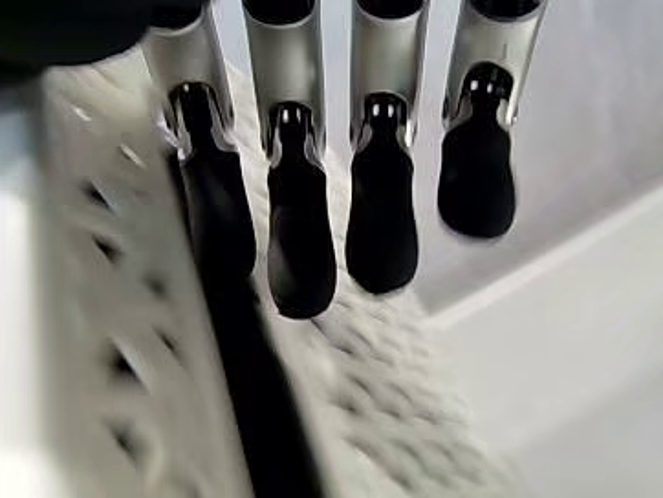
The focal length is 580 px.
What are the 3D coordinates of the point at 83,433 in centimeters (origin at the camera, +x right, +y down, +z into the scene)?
(-2.6, 1.9, 6.1)

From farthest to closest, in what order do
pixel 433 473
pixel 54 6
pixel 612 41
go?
pixel 612 41
pixel 433 473
pixel 54 6

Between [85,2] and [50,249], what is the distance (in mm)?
29

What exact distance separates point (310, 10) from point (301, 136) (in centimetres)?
3.2

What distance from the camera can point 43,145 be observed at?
8.0 centimetres

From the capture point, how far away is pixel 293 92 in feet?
0.38

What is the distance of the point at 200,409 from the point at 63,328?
0.03 metres

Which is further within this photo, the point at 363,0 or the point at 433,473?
the point at 433,473

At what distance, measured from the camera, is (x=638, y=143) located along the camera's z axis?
35.4cm

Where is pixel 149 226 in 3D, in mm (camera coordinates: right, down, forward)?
(-31, -4, 98)

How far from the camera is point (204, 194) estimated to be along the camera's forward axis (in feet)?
0.40

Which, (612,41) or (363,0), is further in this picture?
(612,41)

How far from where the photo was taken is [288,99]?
0.12m

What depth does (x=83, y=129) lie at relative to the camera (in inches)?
3.64

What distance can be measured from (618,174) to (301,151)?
0.30 metres

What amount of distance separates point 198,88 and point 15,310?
0.07m

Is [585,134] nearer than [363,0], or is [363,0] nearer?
[363,0]

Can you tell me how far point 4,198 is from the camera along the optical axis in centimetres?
7.0

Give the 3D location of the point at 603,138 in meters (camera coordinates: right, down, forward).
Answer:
(0.169, -0.069, 0.359)

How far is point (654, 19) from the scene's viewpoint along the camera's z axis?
0.34 meters

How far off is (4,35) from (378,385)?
0.14 metres

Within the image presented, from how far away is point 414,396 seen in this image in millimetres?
199

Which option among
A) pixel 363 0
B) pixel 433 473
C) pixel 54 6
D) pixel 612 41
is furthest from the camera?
pixel 612 41
